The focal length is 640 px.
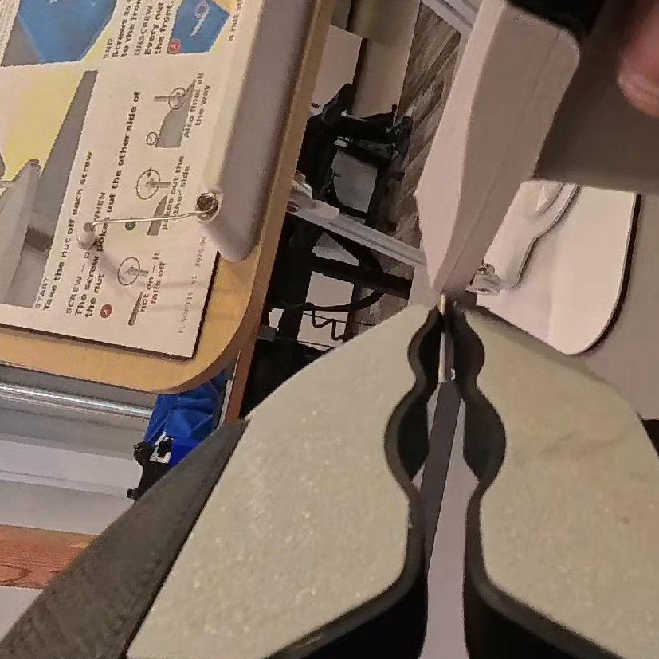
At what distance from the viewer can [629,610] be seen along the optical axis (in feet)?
0.201

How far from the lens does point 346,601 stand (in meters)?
0.068

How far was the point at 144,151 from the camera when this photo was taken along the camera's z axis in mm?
333

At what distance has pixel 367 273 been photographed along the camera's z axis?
2.114m

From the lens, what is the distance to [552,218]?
0.338 meters

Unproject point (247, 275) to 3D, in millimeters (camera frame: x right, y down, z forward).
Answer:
(-31, -22, 283)

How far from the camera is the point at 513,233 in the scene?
0.390 metres

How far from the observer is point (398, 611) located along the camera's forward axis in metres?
0.068

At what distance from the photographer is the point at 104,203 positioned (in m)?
0.341

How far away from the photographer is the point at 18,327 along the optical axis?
13.89 inches
